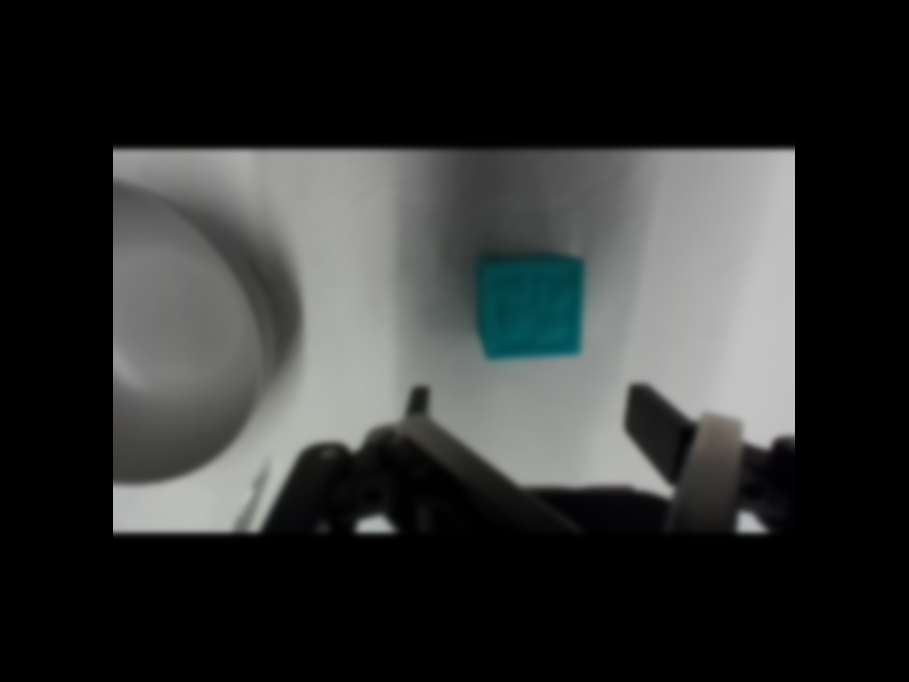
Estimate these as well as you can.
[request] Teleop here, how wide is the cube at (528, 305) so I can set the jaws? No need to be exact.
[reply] 0.06 m.
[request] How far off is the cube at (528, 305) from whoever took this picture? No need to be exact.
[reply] 0.20 m.
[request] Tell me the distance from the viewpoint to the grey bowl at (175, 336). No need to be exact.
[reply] 0.25 m.
